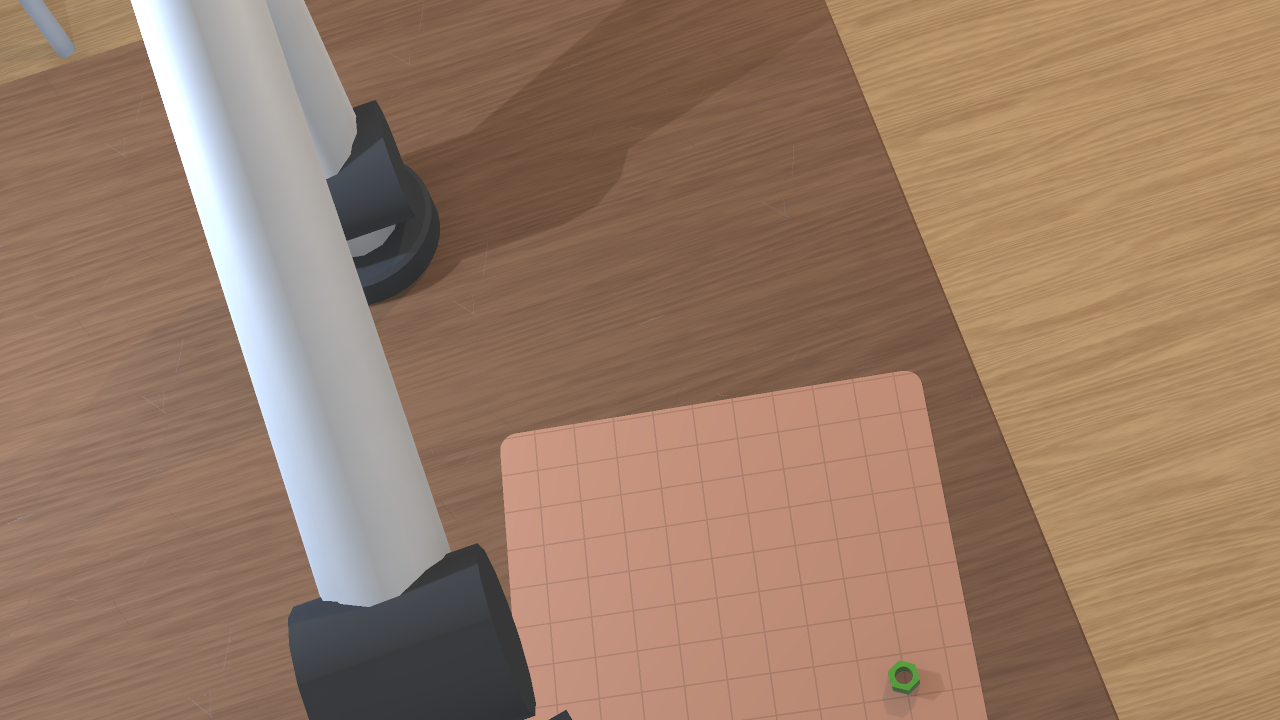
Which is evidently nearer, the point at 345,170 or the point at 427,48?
the point at 345,170

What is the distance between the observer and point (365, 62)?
5.174 ft

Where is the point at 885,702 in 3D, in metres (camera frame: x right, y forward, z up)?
(0.168, 1.251, -0.234)

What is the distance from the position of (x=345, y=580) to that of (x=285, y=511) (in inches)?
17.85

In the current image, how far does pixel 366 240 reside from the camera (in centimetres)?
143.1

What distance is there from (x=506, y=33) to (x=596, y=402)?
367 mm

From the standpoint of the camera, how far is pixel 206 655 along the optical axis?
134.7 cm

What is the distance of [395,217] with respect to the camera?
139.8 cm

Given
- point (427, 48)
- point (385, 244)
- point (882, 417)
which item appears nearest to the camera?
point (882, 417)

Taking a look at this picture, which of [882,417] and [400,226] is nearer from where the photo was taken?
[882,417]

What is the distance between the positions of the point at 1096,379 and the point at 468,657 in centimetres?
143.0

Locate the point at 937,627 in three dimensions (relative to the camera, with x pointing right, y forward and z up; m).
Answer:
(0.206, 1.270, -0.185)

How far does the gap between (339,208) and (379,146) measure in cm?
5.6

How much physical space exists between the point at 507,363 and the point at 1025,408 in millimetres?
964

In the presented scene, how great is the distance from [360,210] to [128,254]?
0.26m

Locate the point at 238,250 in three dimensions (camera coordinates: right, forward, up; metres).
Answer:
(-0.218, 0.996, 0.060)

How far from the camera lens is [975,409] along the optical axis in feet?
4.40

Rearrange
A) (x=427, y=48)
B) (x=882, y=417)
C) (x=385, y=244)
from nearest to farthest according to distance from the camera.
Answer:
(x=882, y=417), (x=385, y=244), (x=427, y=48)

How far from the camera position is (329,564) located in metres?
0.96

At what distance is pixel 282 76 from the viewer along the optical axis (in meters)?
1.04

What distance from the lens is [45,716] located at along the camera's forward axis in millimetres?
1345

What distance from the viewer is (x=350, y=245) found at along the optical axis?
1430 mm
